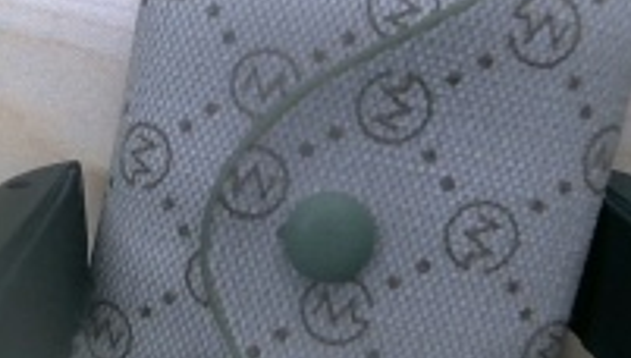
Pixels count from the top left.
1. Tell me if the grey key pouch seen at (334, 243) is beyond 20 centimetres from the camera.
no
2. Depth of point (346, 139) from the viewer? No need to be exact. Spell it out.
eight centimetres
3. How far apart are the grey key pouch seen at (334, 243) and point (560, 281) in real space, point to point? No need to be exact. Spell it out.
three centimetres
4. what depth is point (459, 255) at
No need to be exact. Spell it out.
eight centimetres
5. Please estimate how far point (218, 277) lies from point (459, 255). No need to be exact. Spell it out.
three centimetres
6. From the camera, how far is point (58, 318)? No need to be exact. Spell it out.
eight centimetres
